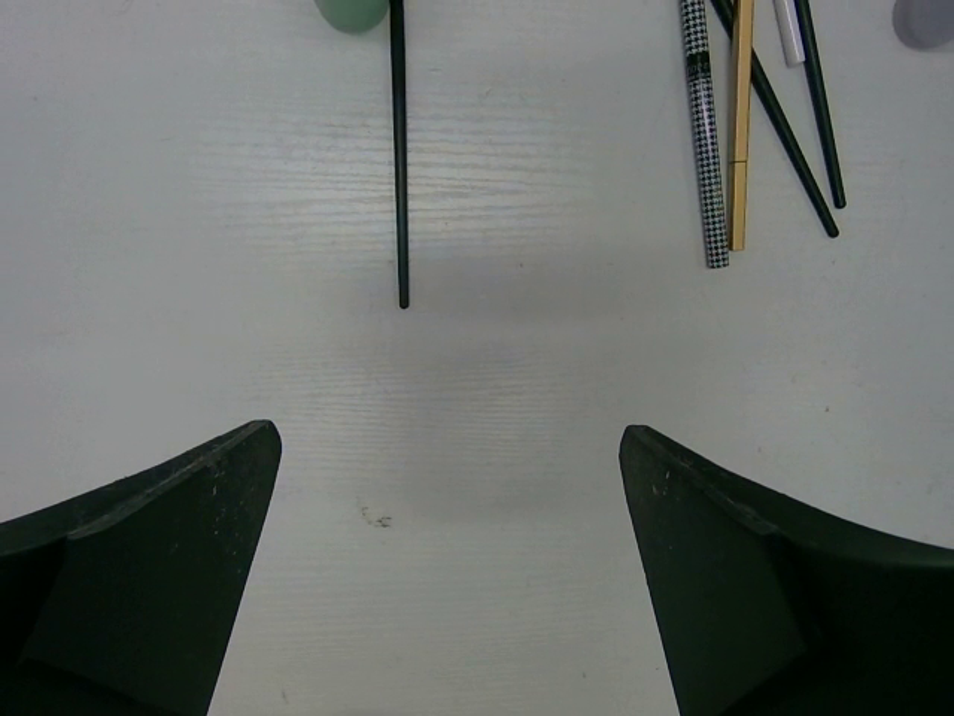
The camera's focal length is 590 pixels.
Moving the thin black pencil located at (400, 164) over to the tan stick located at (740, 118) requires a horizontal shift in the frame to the right.
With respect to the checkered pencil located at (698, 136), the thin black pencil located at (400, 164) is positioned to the left in the frame.
